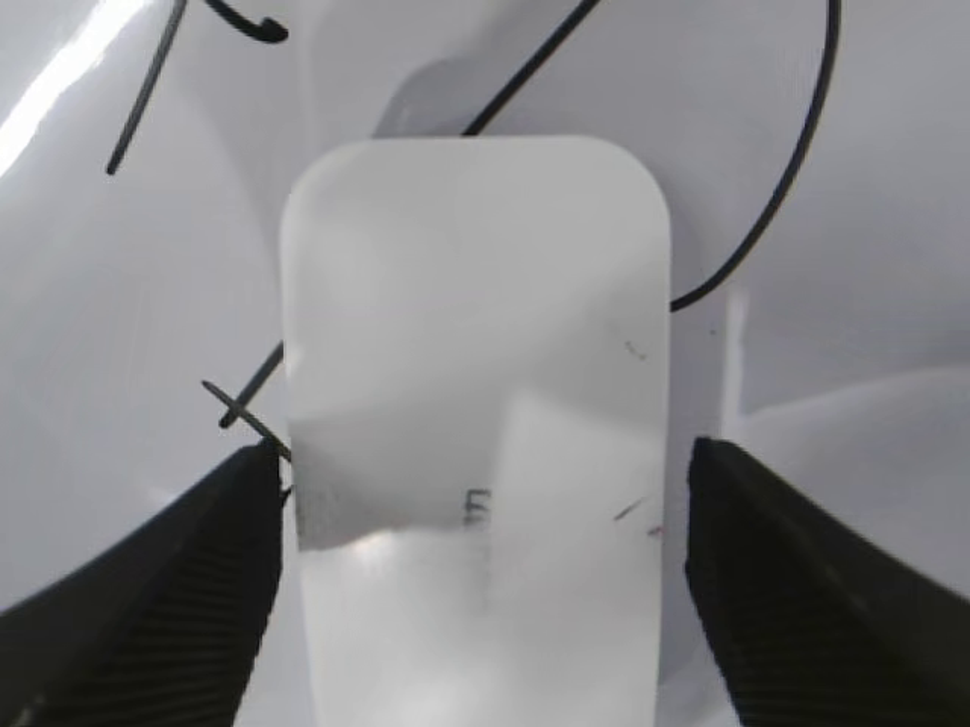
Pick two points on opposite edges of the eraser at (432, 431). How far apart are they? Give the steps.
True size ~ 5.9 cm
Edges: (288, 431), (666, 431)
Size in pixels = 666 - 288 = 378 px
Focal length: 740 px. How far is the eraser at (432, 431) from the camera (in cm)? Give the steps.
Distance = focal length * true size / size in pixels = 740 * 5.9 / 378 = 11.6 cm
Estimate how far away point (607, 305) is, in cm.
11.3
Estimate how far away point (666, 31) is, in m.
0.13
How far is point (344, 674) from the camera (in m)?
0.13
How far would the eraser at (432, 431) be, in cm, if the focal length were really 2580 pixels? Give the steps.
Distance = focal length * true size / size in pixels = 2580 * 5.9 / 378 = 40.3 cm
